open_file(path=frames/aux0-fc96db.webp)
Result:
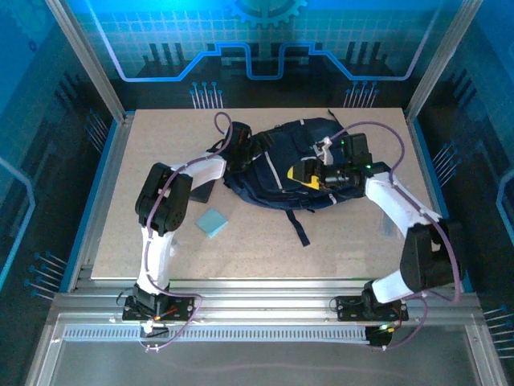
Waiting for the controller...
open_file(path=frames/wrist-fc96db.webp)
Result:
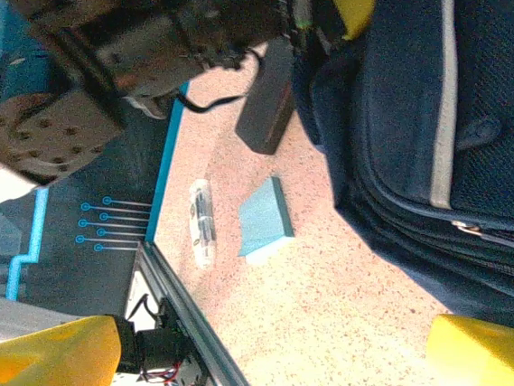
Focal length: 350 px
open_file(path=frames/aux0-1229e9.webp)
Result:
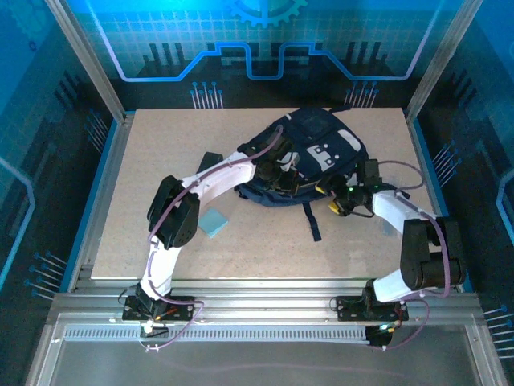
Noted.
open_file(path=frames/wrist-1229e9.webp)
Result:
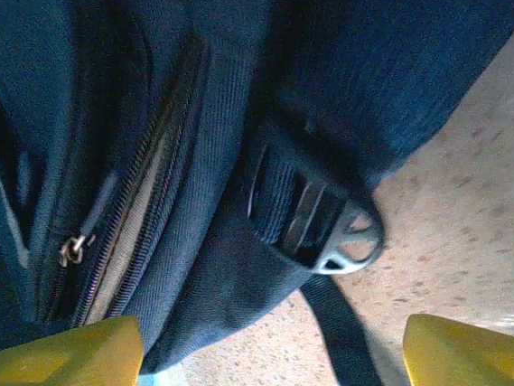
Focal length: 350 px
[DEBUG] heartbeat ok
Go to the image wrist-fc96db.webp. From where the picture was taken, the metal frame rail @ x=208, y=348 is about 50 cm away.
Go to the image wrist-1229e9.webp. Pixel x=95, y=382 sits 7 cm from the camera.
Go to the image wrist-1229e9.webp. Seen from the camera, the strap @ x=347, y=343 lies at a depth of 16 cm.
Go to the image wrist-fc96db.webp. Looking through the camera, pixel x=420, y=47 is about 20 cm away.
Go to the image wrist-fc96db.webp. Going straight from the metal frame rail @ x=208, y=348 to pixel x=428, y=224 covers 40 cm.
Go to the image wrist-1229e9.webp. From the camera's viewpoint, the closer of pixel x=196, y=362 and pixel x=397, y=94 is pixel x=397, y=94.
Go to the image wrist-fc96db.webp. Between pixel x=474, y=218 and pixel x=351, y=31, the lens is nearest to pixel x=474, y=218.
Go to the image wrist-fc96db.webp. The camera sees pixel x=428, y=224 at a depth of 20 cm.
